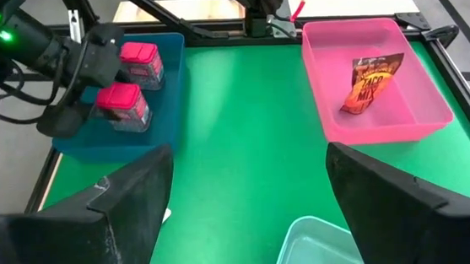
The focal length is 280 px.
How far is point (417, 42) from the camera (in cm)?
60.5
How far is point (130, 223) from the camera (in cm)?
6.7
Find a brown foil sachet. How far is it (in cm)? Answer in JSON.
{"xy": [373, 69], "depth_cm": 42.6}
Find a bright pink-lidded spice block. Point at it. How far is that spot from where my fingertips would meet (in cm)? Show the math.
Where the fingertips would meet: pixel (256, 158), depth ≈ 10.9 cm
Bright pink-lidded spice block: pixel (139, 56), depth ≈ 49.1 cm
Ahead = object depth - fingertip depth = 49.1 - 10.9 = 38.2 cm
Right of the fingertips ≈ -17.2 cm
Down from the fingertips ≈ -11.8 cm
Straight-line distance = √(ahead² + right² + down²) = √(38.2² + (-17.2)² + (-11.8)²) = 43.5 cm
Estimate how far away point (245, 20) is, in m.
0.596
